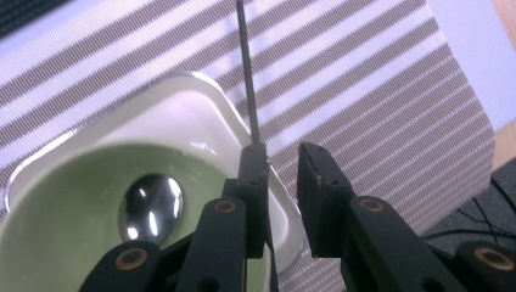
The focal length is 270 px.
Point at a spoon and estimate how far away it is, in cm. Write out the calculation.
Location: (151, 206)
Edge pixels: (120, 206), (181, 210)
Size in the image = √((181 − 120)² + (210 − 206)²) = 61 px
Actual size ≈ 3.5 cm
Depth = focal length × actual size / size in the image = 270 × 3.5 / 61 = 15.5 cm
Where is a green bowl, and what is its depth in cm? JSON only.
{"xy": [60, 226], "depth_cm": 13.9}
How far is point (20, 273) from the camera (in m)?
0.123
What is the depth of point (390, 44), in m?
0.201
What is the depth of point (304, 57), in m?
0.195
